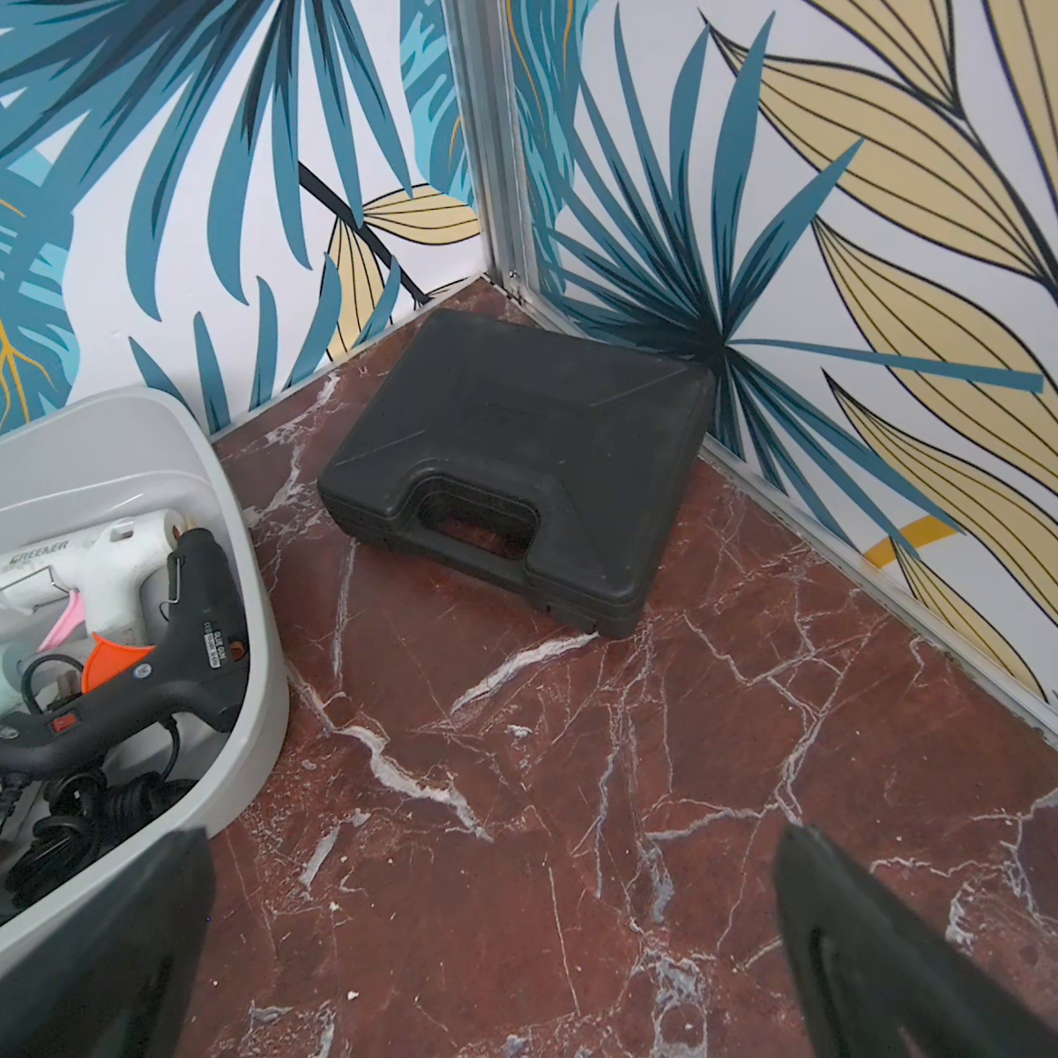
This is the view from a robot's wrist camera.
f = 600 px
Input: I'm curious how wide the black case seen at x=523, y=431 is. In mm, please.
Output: Maybe 226 millimetres.
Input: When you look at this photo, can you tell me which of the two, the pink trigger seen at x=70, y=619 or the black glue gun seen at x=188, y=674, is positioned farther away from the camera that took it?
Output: The pink trigger is further.
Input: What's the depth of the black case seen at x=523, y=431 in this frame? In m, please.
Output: Approximately 0.405 metres.
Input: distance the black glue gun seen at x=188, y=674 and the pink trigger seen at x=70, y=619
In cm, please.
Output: It's about 13.1 centimetres.
